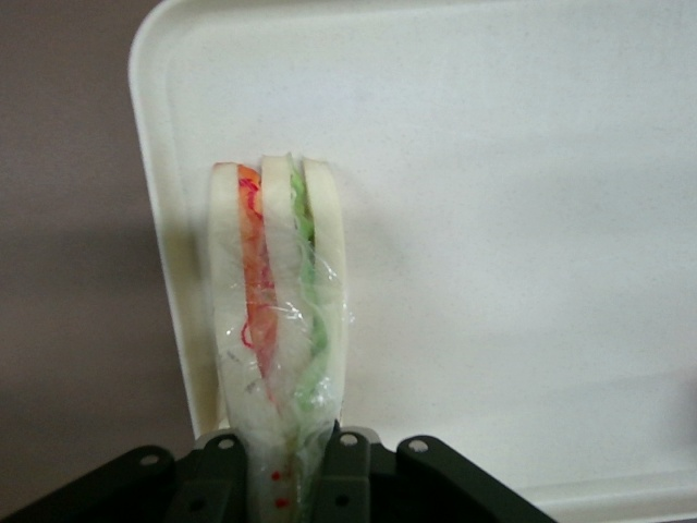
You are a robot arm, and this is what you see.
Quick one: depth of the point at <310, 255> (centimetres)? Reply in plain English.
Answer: From the lens, the point at <310, 255> is about 14.8 centimetres away.
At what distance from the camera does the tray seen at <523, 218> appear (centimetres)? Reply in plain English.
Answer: The tray seen at <523, 218> lies at roughly 19.5 centimetres from the camera.
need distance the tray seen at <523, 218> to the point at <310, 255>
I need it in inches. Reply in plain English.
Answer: The straight-line distance between the tray seen at <523, 218> and the point at <310, 255> is 4.2 inches.
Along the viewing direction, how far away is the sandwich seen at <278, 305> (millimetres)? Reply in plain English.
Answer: The sandwich seen at <278, 305> has a depth from the camera of 136 millimetres.
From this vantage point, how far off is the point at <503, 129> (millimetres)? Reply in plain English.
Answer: The camera is separated from the point at <503, 129> by 188 millimetres.
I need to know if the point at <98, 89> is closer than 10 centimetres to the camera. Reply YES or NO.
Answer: NO.
